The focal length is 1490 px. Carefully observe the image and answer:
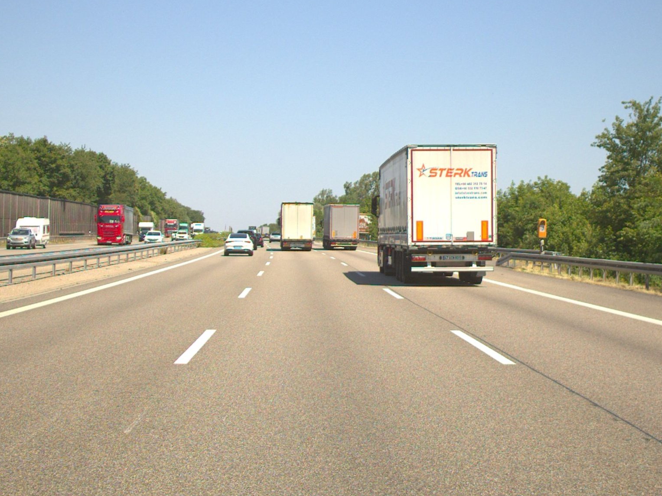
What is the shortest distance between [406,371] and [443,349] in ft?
10.1

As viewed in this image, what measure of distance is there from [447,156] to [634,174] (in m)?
21.9

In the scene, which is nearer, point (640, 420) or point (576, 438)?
point (576, 438)

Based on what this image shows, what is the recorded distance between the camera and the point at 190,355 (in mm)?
17594

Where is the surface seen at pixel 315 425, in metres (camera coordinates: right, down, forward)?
(-0.12, 1.37, 11.56)

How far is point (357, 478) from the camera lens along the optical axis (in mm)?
9087

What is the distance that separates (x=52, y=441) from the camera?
10586 mm

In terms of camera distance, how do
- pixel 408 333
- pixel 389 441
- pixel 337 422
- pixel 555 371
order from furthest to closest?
pixel 408 333 > pixel 555 371 > pixel 337 422 > pixel 389 441

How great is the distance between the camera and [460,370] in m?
16.4

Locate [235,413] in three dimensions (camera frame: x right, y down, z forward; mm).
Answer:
(-787, 1361, 12259)

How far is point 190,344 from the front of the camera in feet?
63.9

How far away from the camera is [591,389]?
47.5ft

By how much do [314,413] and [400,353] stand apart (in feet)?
20.9

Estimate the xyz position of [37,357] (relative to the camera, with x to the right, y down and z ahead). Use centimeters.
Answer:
(-349, 129, 1763)

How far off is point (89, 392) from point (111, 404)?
38.3 inches

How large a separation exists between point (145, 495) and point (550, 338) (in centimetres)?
1362

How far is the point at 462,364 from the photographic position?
17.1 metres

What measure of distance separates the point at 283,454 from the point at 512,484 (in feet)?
6.13

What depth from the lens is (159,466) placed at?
9.59 metres

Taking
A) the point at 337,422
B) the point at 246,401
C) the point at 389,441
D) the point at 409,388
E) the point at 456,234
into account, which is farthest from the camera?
the point at 456,234

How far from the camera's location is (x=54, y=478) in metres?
9.03

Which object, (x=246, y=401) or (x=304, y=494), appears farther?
(x=246, y=401)

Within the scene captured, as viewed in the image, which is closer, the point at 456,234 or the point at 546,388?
the point at 546,388
